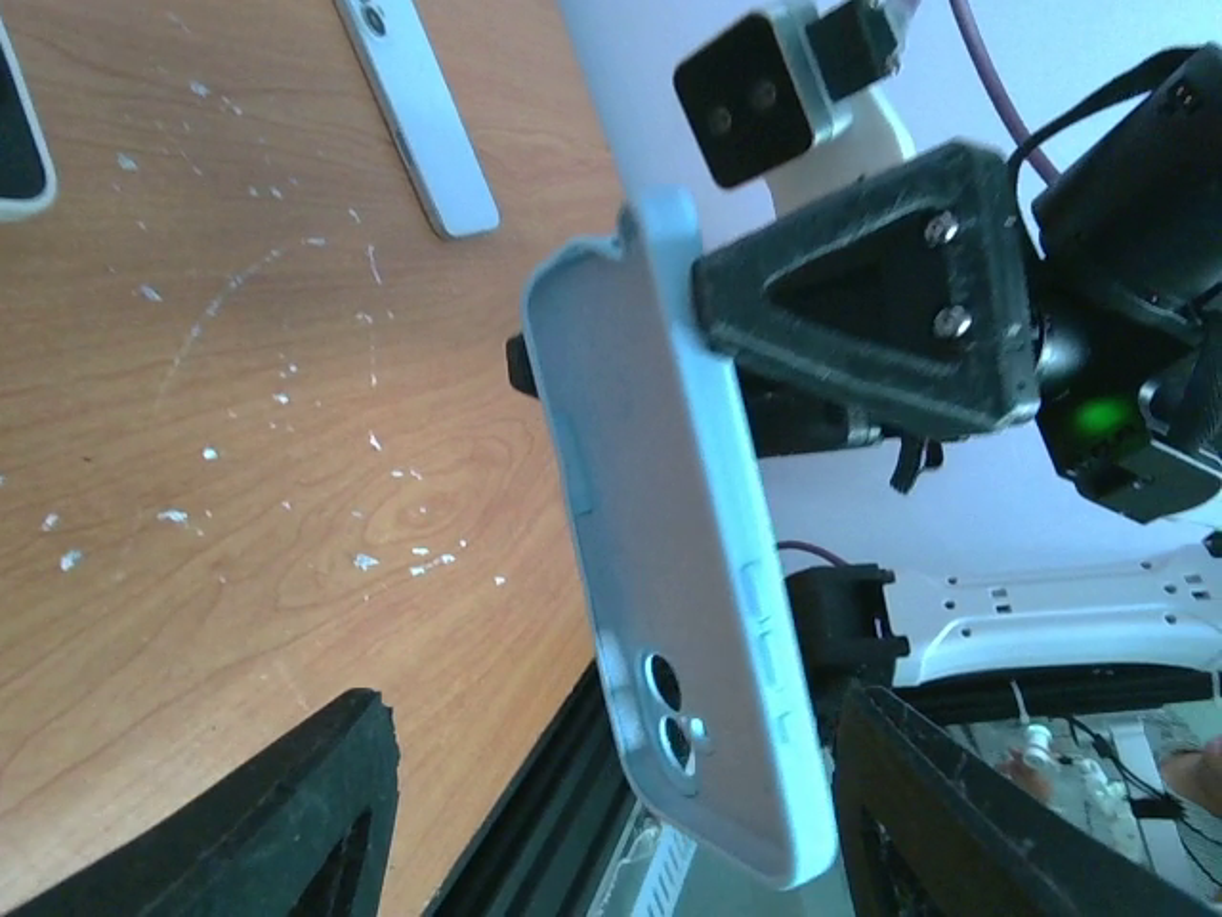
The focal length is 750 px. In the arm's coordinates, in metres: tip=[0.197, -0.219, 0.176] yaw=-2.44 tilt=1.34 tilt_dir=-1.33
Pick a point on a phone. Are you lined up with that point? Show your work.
Phone: at (388, 33)
Spot straight below the gripper: left of the picture
Gap right in the picture ~ 0.022 m
Gap up in the picture ~ 0.393 m
Picture right, in the arm's axes = (cos(yaw), sin(yaw)) = (cos(-2.44), sin(-2.44)) = (-0.764, -0.645)
Picture up, in the arm's axes = (-sin(yaw), cos(yaw)) = (0.645, -0.764)
Move = gap right * picture right + gap up * picture up = 0.022 * (-0.764, -0.645) + 0.393 * (0.645, -0.764) = (0.237, -0.314) m
Goal = tip + move = (0.197, -0.219) + (0.237, -0.314) = (0.434, -0.533) m
Length of the move = sqrt(0.237**2 + (-0.314)**2) = 0.393 m
Lined up (within 0.02 m)? 0.393 >= 0.02, so no
